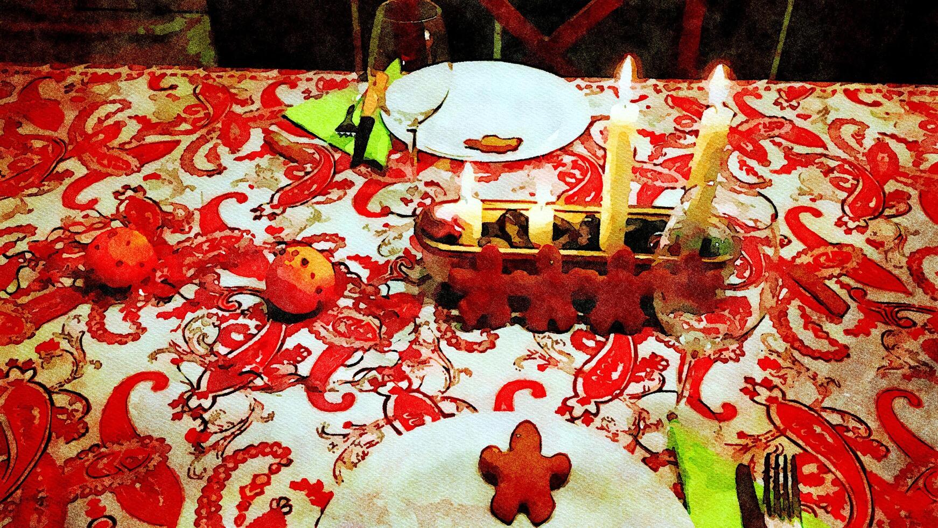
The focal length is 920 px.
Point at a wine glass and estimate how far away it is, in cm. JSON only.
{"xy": [718, 284], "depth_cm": 91.6}
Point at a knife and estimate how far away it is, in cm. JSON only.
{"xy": [368, 116], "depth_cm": 119.7}
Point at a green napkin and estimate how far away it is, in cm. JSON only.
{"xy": [335, 115], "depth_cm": 126.5}
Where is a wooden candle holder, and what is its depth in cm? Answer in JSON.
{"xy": [564, 274], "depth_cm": 93.3}
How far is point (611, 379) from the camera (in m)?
0.920
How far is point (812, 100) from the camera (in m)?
1.300
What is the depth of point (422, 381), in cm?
91.9
